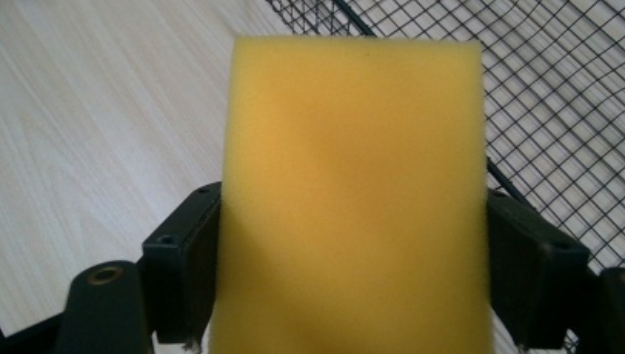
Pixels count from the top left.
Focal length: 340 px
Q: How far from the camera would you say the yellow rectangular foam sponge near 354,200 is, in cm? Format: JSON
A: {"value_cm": 8}
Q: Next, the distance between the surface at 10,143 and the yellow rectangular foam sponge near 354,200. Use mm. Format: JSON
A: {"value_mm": 262}
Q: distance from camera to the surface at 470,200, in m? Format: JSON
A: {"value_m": 0.08}
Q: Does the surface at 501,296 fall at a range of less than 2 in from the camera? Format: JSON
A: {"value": false}
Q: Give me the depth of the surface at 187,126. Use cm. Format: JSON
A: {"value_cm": 23}
